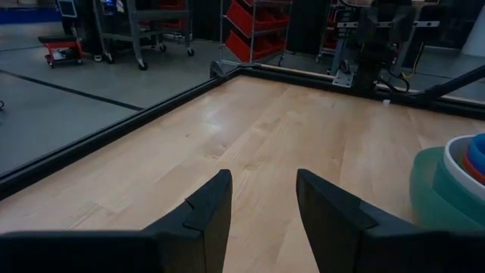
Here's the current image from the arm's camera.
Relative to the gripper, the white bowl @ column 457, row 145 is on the right.
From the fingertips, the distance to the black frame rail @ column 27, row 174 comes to 12.9 inches.
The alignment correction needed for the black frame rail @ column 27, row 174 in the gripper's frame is 10.7 inches left and 3.3 inches down.
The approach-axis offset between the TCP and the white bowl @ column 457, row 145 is 5.5 inches.
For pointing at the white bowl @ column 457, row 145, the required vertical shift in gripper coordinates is down.
